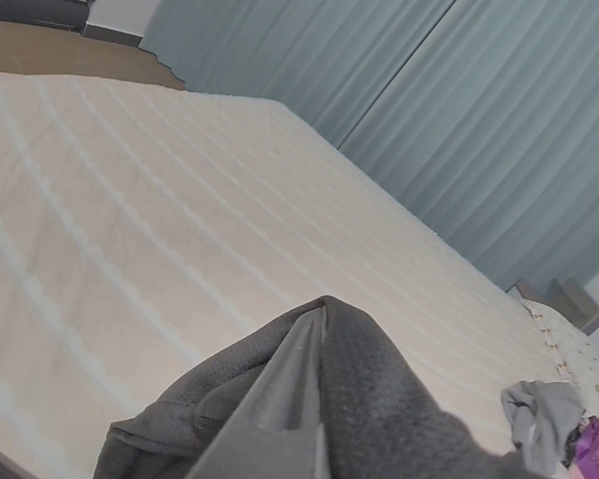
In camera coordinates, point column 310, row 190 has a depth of 72.4 cm.
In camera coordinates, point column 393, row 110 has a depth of 129.1 cm.
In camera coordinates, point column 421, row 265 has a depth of 80.3 cm.
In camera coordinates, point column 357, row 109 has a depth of 135.1 cm.
